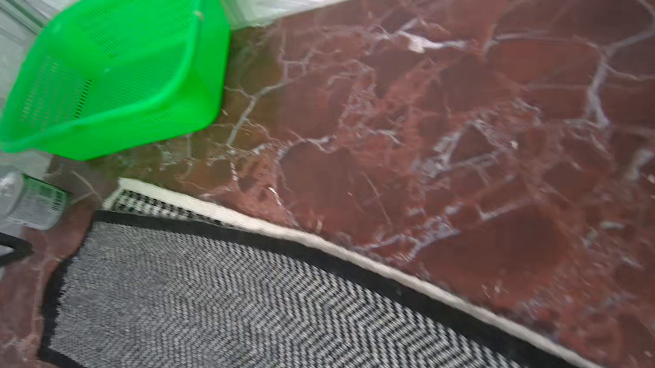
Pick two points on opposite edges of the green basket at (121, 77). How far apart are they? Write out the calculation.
Physical span ≈ 36.5 cm
Opposite edges: (13, 88), (229, 30)
Span in the image = √((229 - 13)² + (88 - 30)²) = 224 px
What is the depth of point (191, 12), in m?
0.365
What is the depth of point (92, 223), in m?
0.451
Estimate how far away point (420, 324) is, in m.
0.254
